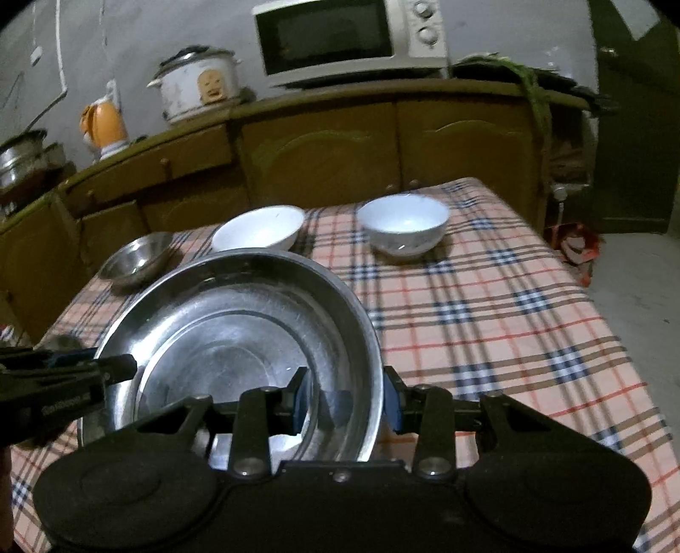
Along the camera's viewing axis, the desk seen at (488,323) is 316 mm out.
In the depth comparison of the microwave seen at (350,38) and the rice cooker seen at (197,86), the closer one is the microwave.
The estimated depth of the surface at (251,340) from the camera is 195 mm.
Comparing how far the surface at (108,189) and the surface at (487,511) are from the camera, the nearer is the surface at (487,511).
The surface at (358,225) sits 537 mm from the camera.
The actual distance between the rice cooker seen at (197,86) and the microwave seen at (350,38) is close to 473 mm.
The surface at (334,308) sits 176 mm from the camera.
